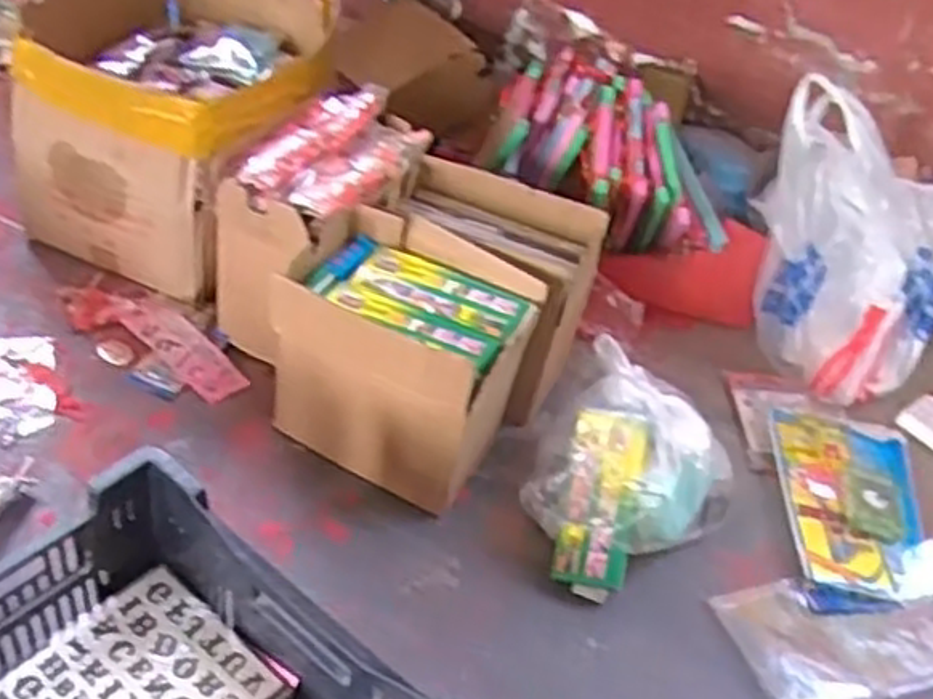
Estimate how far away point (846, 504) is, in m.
1.160
